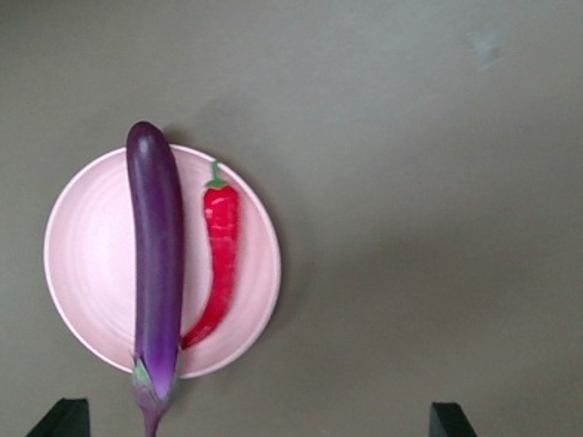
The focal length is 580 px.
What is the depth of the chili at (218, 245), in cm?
49.6
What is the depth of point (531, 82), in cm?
44.4
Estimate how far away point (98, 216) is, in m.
0.49
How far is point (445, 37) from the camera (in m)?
0.45
